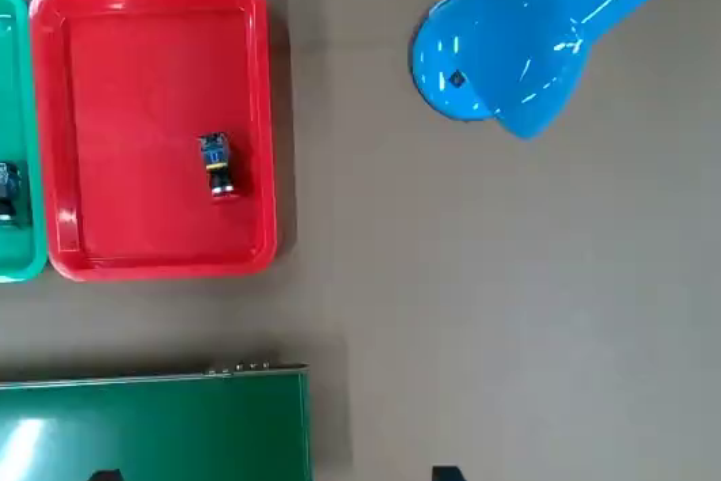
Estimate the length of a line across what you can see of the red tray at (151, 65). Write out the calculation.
True span ≈ 26.0 cm
Edge pixels: (41, 132), (271, 122)
Span in pixels = √((271 − 41)² + (132 − 122)²) = 230 px
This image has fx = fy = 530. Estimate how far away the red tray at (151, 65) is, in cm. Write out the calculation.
Depth = focal length × true span / span in pixels = 530 × 26.0 / 230 = 59.9 cm
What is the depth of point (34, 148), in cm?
59.3
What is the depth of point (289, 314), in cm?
63.8
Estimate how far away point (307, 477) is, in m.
0.585
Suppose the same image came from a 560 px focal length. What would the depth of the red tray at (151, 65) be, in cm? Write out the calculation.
Depth = focal length × true span / span in pixels = 560 × 26.0 / 230 = 63.3 cm
